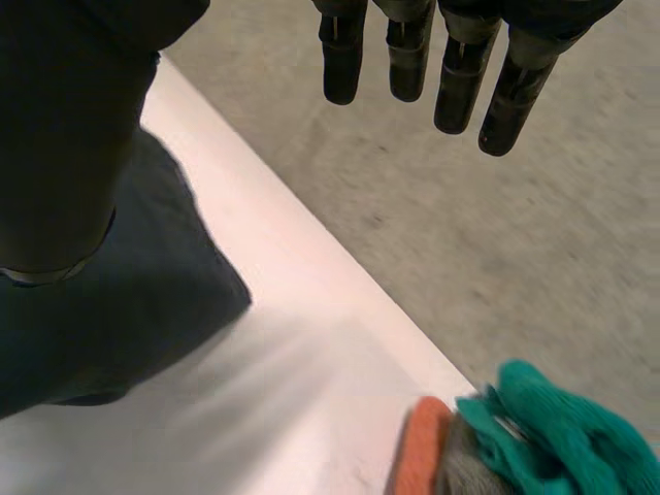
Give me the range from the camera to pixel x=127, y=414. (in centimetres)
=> 22.2 centimetres
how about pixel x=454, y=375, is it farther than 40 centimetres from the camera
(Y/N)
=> Y
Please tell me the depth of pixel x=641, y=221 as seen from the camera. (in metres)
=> 0.552 metres
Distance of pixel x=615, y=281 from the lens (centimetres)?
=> 57.0 centimetres
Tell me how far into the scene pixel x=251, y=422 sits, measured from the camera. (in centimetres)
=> 27.9 centimetres
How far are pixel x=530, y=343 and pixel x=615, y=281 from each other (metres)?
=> 0.147 metres
